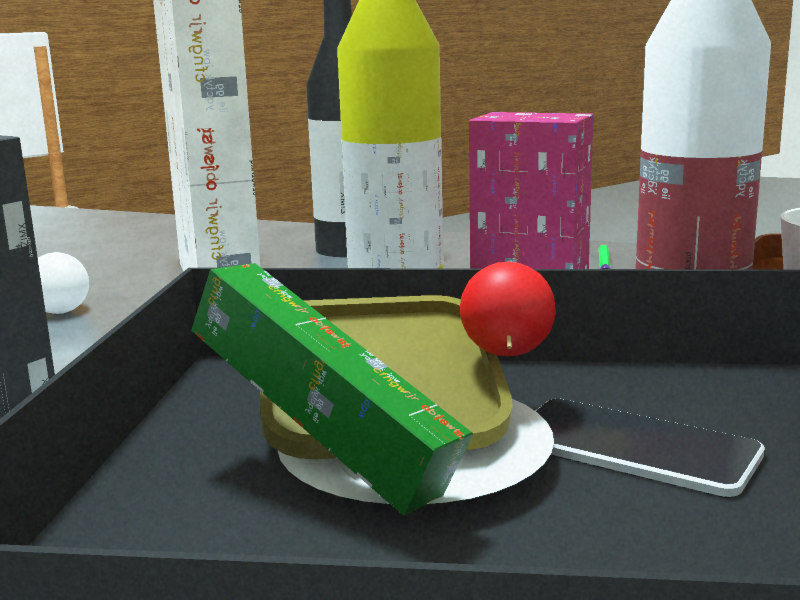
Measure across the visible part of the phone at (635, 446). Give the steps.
Physical size ≈ 12.2 cm
Opposite edges: (550, 428), (754, 471)
Size in the image = √((754 − 550)² + (471 − 428)²) = 208 px
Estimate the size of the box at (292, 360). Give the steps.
Physical size ≈ 17.7 cm
Opposite edges: (204, 291), (448, 482)
Size in the image = √((448 − 204)² + (482 − 291)²) = 310 px
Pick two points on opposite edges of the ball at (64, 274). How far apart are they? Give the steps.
Physical size ≈ 5.2 cm
Opposite edges: (61, 253), (69, 310)
Size in the image = √((69 − 61)² + (310 − 253)²) = 58 px
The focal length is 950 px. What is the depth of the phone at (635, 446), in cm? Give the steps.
Depth = focal length × physical size / size in the image = 950 × 12.2 / 208 = 55.7 cm
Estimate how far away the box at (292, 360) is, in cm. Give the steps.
Depth = focal length × physical size / size in the image = 950 × 17.7 / 310 = 54.2 cm
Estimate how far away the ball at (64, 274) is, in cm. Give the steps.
Depth = focal length × physical size / size in the image = 950 × 5.2 / 58 = 85.2 cm
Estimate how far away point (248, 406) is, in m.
0.662
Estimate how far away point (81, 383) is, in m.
0.555
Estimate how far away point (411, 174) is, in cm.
81.0
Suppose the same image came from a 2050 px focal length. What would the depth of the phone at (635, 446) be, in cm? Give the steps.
Depth = focal length × physical size / size in the image = 2050 × 12.2 / 208 = 120.2 cm
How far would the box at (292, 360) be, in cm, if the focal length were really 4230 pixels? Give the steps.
Depth = focal length × physical size / size in the image = 4230 × 17.7 / 310 = 241.5 cm
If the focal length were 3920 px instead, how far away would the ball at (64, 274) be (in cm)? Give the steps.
Depth = focal length × physical size / size in the image = 3920 × 5.2 / 58 = 351.4 cm
